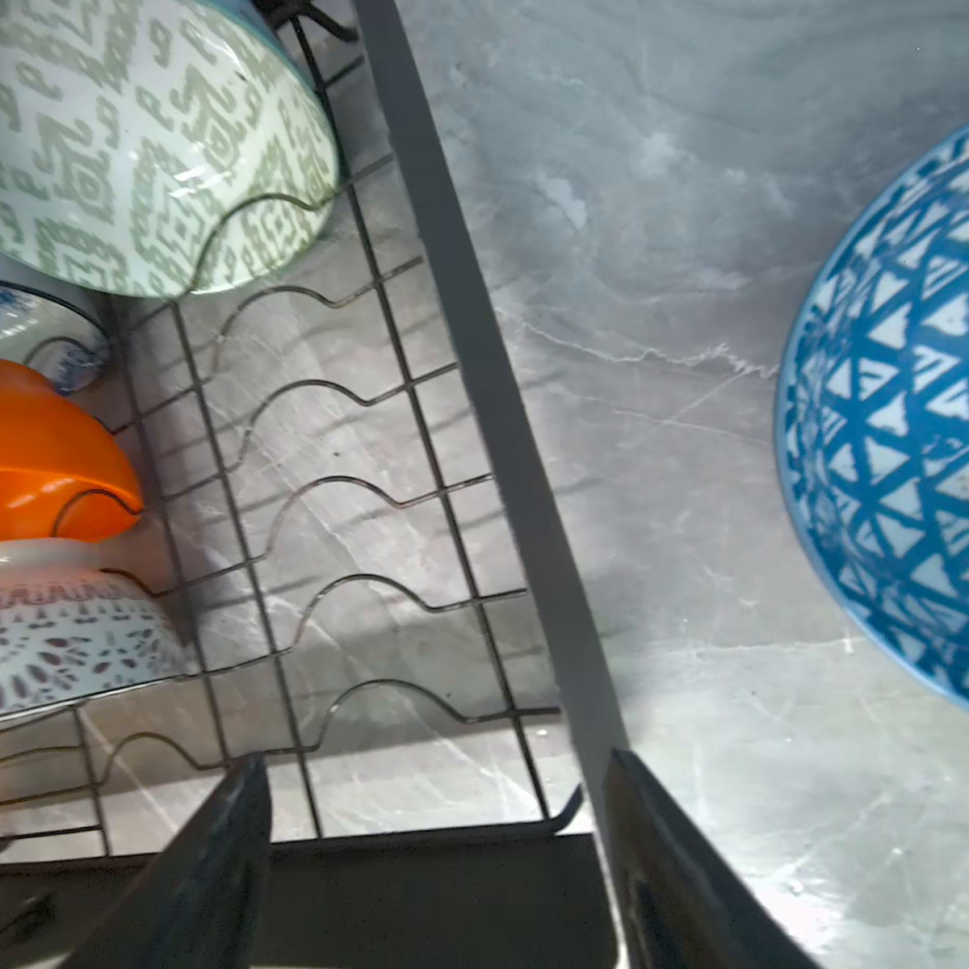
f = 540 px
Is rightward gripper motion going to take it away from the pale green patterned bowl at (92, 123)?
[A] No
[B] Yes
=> B
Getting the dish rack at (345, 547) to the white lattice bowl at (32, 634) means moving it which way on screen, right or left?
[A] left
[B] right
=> A
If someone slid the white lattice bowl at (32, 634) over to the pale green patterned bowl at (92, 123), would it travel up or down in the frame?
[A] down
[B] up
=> B
